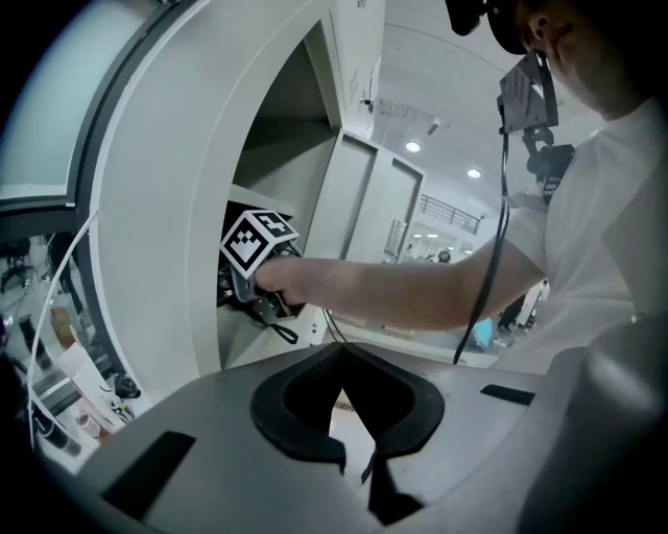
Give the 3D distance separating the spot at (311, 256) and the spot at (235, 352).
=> Roughly 254mm.
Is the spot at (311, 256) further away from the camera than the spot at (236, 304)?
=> Yes.
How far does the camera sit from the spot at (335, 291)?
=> Roughly 194mm.
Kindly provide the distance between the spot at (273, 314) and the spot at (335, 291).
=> Roughly 108mm.
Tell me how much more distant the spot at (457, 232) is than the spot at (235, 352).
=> Roughly 5392mm.
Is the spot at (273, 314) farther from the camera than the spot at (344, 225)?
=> No.
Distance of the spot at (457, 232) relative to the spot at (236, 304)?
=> Roughly 7620mm.
